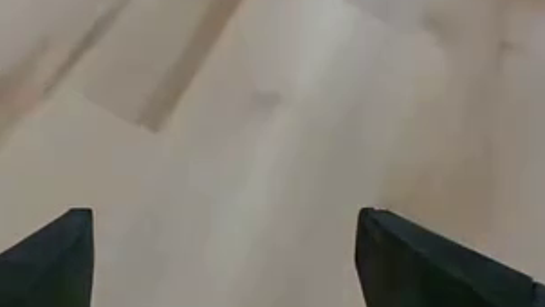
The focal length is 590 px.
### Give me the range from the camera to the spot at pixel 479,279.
The range from the camera to the spot at pixel 479,279 is 8.2 centimeters.

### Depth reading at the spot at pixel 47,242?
The spot at pixel 47,242 sits 8.6 centimeters from the camera.

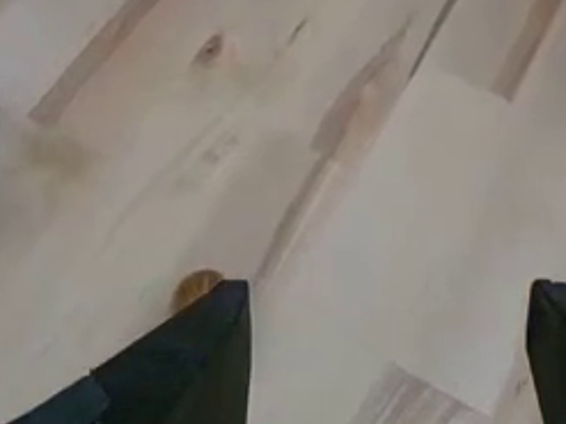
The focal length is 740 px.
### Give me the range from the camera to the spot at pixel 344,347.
The range from the camera to the spot at pixel 344,347 is 27.6 centimeters.

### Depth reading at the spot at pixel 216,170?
The spot at pixel 216,170 sits 30.4 centimeters from the camera.

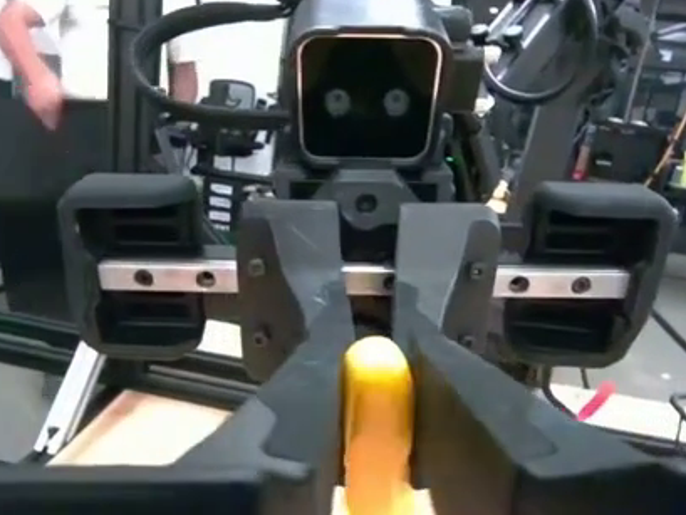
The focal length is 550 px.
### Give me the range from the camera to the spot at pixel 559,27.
The range from the camera to the spot at pixel 559,27 is 37.0 centimeters.

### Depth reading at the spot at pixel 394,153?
The spot at pixel 394,153 sits 18.4 centimeters from the camera.

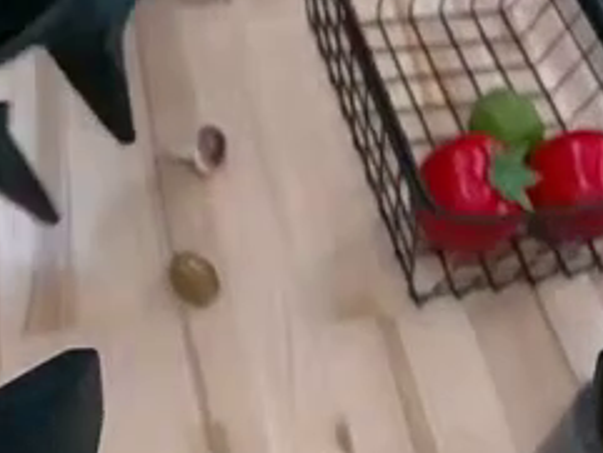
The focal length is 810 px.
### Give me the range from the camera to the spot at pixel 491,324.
The range from the camera to the spot at pixel 491,324 is 48.1 centimeters.

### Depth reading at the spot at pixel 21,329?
The spot at pixel 21,329 sits 43.9 centimeters from the camera.

